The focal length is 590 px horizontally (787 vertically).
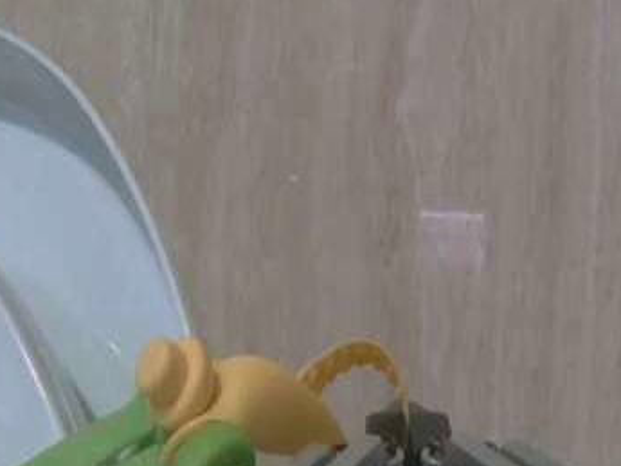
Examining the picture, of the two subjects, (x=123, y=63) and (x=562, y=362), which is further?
(x=123, y=63)

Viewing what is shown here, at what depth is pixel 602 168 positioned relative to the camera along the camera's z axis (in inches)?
15.72

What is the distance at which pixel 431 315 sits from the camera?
16.44 inches

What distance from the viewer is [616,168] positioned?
398 mm

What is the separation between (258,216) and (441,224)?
13.5 centimetres

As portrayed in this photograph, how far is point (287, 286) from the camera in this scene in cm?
43.4

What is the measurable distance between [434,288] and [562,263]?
0.308ft

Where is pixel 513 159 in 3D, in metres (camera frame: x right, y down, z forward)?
(0.148, -0.040, 0.409)

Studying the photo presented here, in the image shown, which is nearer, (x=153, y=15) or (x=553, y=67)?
(x=553, y=67)

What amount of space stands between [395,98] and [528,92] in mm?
97

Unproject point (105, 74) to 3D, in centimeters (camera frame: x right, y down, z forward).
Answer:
(-15.1, -8.8, 45.9)

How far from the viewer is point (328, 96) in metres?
0.431

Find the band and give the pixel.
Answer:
(251, 407)

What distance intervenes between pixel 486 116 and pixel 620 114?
97 millimetres

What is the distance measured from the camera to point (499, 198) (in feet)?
1.346

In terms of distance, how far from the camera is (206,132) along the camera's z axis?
44.5cm

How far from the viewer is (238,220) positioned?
1.444 feet
